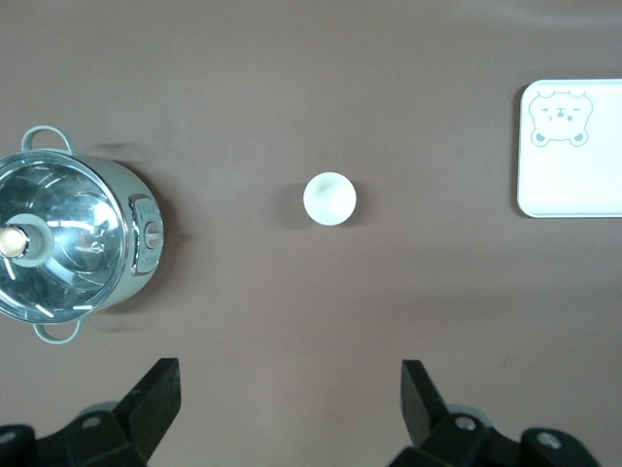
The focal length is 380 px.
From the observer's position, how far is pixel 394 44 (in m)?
0.613

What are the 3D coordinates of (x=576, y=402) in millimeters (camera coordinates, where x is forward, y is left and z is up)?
(654, -460, -288)

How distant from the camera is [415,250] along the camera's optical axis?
0.640 meters

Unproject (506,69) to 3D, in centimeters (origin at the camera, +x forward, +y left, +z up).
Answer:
(61.2, -31.6, 27.5)

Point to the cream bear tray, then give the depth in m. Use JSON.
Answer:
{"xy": [573, 185], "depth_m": 0.618}

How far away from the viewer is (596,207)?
2.034ft

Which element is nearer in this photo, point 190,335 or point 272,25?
point 272,25

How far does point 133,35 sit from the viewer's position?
0.621 meters

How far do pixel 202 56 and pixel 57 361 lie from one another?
0.594m

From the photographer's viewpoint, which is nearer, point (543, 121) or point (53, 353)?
point (543, 121)

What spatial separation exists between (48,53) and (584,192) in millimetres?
925

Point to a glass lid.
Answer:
[73,238]

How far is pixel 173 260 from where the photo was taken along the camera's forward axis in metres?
0.652

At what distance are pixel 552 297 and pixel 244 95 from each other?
62.4cm

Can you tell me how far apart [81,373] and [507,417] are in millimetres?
766

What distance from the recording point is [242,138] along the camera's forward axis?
2.072ft

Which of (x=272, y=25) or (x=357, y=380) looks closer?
(x=272, y=25)

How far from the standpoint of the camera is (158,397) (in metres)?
0.132

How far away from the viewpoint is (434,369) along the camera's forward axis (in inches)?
25.82
